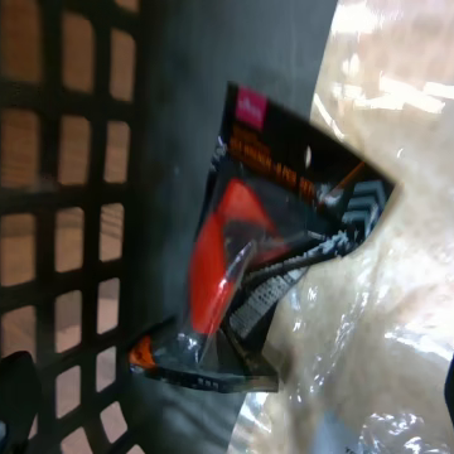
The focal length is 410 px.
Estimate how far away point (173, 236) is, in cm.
20.2
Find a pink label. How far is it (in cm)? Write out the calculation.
Pixel: (250, 109)
Opposite edges: (247, 123), (253, 92)
Span in the image = √((253 - 247)² + (123 - 92)²) = 32 px
True span ≈ 1.2 cm
Depth = focal length · true span / span in the image = 410 · 1.2 / 32 = 15.4 cm
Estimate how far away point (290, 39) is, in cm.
16.6
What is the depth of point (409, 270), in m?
0.148
